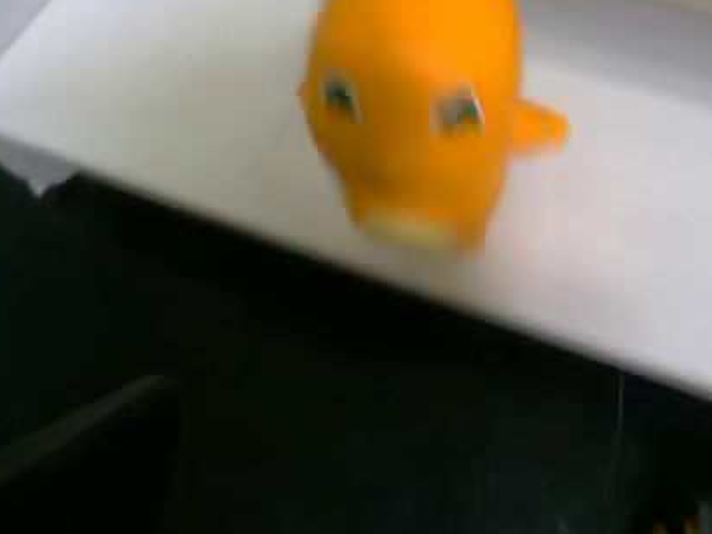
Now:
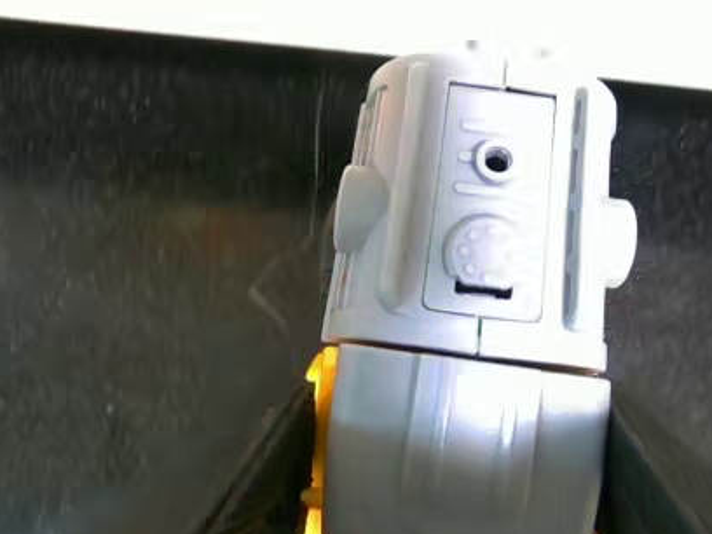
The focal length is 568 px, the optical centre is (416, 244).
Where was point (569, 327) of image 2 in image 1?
moved
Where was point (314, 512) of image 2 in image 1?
moved
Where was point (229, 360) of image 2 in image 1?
out of view
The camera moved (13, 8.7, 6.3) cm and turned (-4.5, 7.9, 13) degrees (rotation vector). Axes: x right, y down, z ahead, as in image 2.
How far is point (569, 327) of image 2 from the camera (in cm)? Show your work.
Same point in image 1: it moved, so can't triangulate
Depth ≈ 8.4 cm
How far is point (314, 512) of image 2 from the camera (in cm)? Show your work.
Same point in image 1: it moved, so can't triangulate
Depth ≈ 8.8 cm
